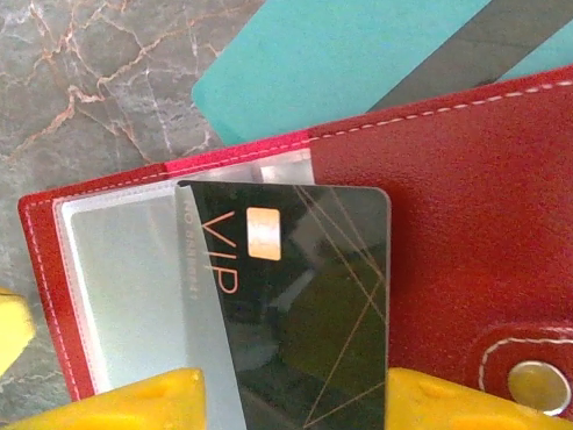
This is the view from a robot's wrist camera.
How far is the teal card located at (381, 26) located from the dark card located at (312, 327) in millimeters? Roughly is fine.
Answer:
About 65mm.
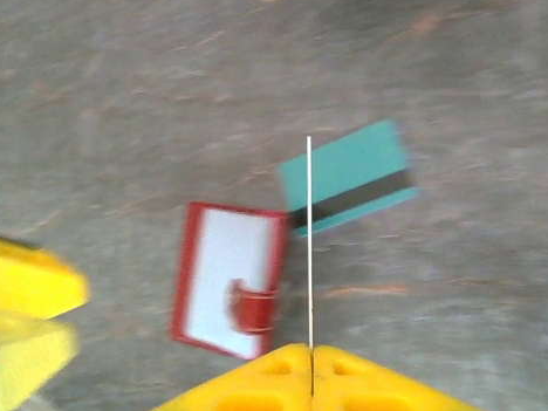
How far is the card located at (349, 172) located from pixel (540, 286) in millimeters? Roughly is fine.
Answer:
About 131mm.
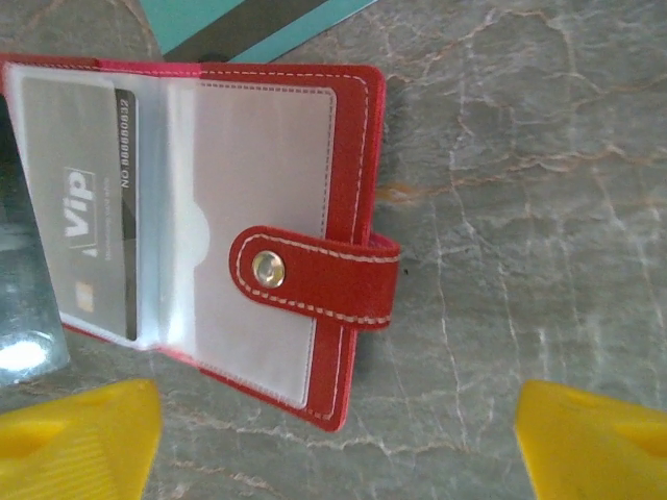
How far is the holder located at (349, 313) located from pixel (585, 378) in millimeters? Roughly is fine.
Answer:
About 70mm.
